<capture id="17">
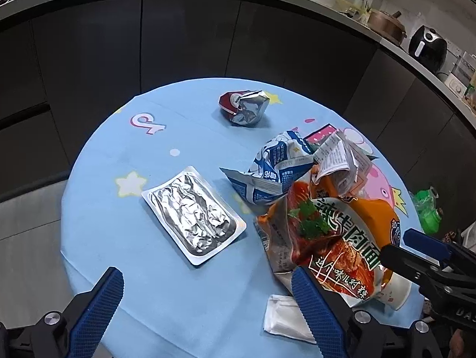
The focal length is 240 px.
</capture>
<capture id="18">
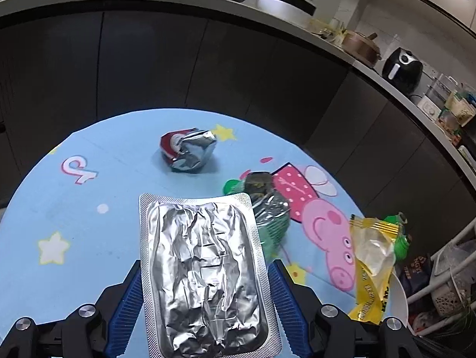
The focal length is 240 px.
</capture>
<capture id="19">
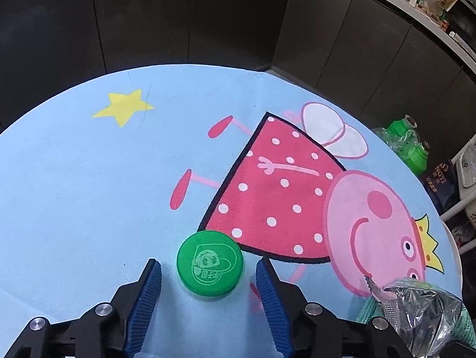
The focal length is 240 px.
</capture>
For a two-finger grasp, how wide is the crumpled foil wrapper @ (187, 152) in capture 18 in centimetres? 7.1
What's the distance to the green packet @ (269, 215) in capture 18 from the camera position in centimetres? 25.1
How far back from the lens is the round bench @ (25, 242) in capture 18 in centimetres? 19.3
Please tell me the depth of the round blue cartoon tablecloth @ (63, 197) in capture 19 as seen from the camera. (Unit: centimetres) 14.4
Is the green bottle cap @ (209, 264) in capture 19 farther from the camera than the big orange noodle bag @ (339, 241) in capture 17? No
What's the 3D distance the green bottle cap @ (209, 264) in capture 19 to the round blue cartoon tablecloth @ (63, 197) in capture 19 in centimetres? 11.3
